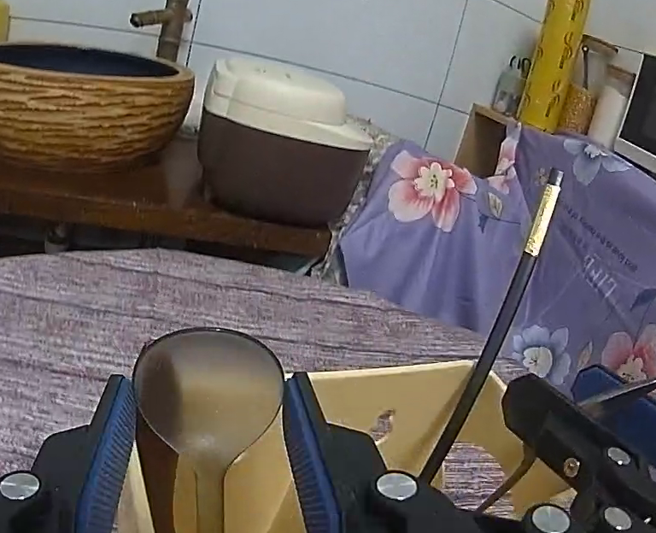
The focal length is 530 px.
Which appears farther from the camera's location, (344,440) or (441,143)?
(441,143)

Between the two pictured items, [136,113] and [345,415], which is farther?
[136,113]

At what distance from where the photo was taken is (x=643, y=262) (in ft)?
2.499

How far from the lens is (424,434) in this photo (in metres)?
0.207

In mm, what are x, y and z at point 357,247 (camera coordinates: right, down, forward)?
(42, -27, 749)

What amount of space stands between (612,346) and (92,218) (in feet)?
2.649

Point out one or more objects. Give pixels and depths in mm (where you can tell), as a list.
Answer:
- silver spoon (209, 408): 121 mm
- rice cooker (278, 135): 616 mm
- gold band (541, 223)
- woven basin (73, 109): 577 mm

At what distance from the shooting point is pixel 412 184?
2.531 feet

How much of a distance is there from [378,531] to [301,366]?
352 millimetres

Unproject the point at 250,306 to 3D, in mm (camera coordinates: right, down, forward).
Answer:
(-72, 37, 484)

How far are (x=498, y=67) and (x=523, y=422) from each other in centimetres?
126.9

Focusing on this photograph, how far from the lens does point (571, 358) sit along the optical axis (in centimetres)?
84.6

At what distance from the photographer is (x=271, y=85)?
1.982 feet

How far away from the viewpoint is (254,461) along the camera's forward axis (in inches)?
6.57

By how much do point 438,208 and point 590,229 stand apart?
35.2cm

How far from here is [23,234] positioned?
3.018ft

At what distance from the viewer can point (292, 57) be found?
1064 millimetres

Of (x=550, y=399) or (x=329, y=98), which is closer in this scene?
(x=550, y=399)
